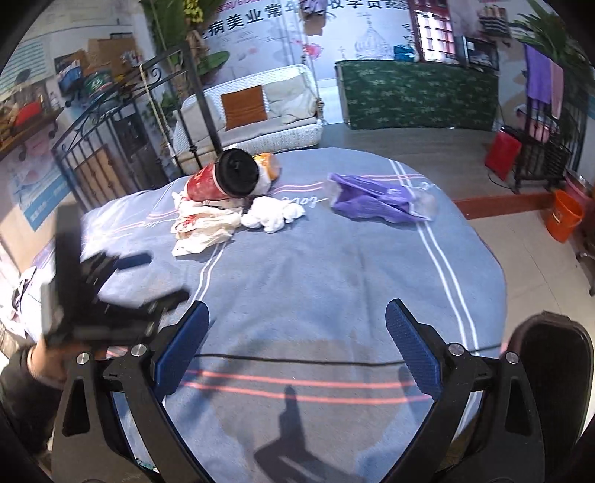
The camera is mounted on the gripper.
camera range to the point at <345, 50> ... 6.0 feet.
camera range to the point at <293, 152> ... 1.9 feet.
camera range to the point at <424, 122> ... 6.2 feet.
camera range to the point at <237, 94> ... 5.3 feet.
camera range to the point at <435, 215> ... 1.0 feet.
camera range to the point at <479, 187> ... 3.6 feet.
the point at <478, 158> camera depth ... 4.4 feet.
